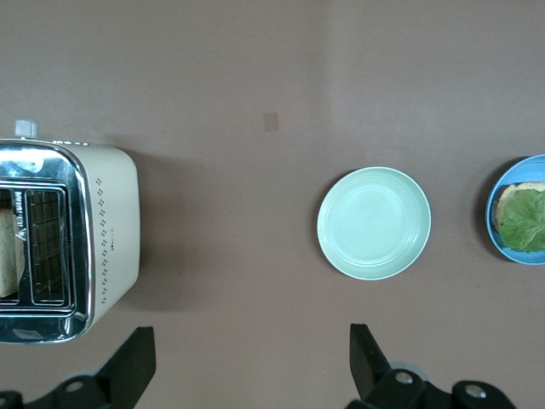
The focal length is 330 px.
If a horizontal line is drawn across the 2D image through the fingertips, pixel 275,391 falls below it.
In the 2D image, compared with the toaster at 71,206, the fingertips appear lower.
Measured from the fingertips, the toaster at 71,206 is 31.7 centimeters away.
